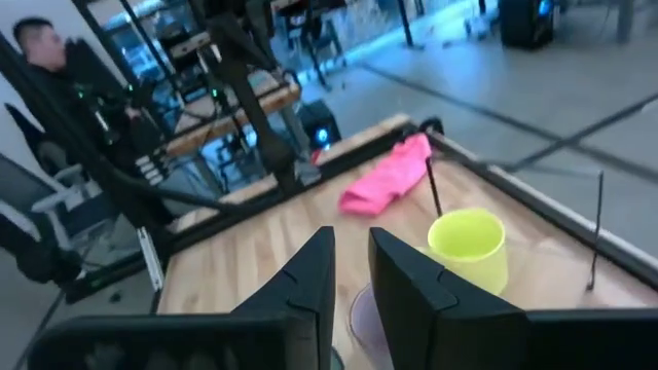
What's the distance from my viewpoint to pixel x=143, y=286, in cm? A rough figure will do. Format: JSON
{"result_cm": 81}
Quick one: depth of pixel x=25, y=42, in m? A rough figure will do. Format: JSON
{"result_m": 1.87}
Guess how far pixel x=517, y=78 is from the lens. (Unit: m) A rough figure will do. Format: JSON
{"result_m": 2.88}
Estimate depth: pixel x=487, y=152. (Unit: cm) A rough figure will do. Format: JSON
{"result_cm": 219}
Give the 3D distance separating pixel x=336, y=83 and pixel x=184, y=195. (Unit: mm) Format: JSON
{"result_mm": 4098}
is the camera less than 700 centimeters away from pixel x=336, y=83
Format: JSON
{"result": true}
